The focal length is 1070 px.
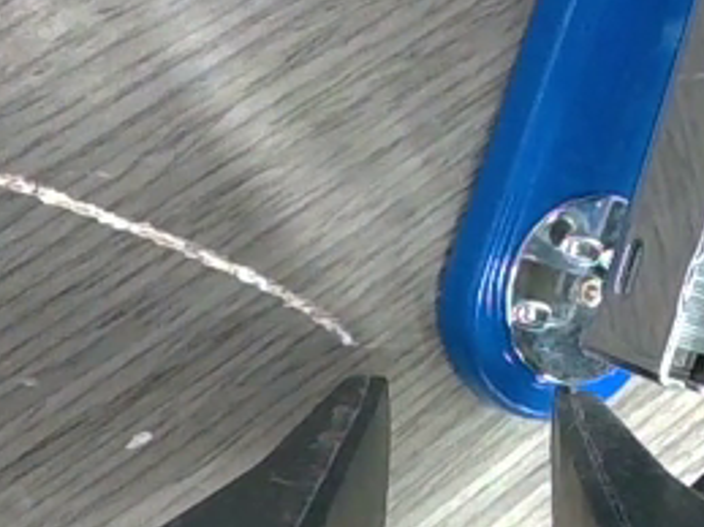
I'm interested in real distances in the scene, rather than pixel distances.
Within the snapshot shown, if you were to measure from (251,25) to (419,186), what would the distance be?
0.105 ft

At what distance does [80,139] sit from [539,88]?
0.060 meters

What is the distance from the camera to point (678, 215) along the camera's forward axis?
134 mm

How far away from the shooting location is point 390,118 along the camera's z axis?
14.4 cm

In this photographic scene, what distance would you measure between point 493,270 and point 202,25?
0.050m

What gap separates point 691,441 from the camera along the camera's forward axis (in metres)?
0.181

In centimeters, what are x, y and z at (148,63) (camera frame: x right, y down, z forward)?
(-2.4, -2.4, 13.0)

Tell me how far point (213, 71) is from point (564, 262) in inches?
2.09

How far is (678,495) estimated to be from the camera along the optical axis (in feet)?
0.322

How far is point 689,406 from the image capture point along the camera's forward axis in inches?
7.04

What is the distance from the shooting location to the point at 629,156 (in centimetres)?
14.9

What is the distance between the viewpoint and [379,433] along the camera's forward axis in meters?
0.139

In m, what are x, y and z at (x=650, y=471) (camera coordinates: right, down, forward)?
(0.030, 0.021, 0.105)

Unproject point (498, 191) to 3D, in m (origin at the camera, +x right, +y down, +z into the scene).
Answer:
(0.020, -0.010, 0.147)

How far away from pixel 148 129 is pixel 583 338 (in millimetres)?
63

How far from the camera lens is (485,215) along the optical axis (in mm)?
148

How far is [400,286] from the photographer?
0.151 meters
